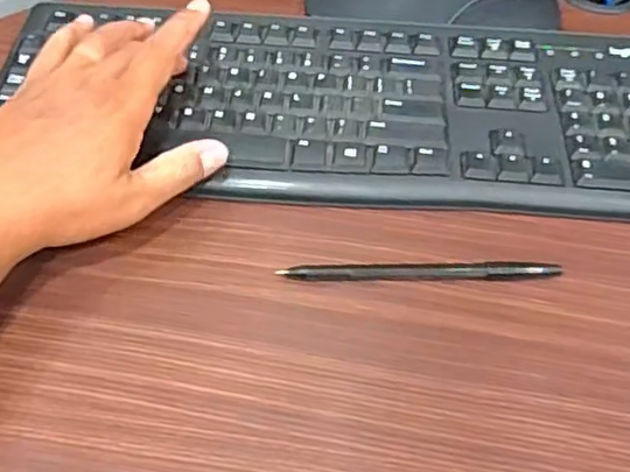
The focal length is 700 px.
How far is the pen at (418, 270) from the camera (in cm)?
38.1
